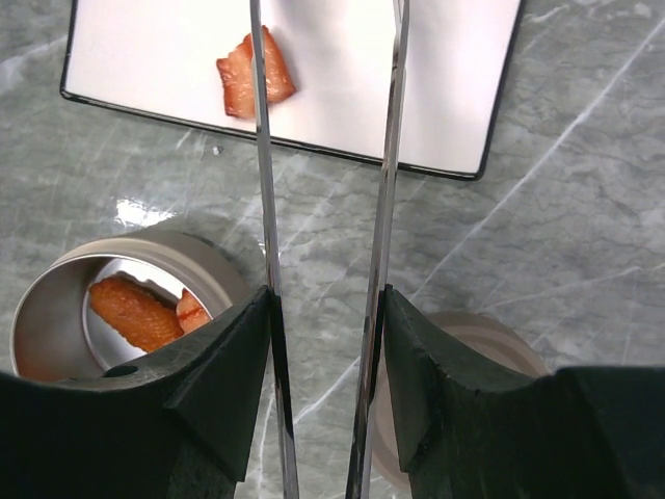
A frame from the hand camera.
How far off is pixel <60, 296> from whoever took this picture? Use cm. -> 21.7 centimeters
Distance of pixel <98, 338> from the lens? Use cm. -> 24.4 centimeters
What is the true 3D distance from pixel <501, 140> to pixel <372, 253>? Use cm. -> 9.2 centimeters
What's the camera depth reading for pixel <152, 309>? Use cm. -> 22.5 centimeters
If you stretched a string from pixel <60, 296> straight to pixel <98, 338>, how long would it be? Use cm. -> 3.9 centimeters
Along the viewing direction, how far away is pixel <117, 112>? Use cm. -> 22.5 centimeters
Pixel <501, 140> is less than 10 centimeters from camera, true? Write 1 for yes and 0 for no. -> 0
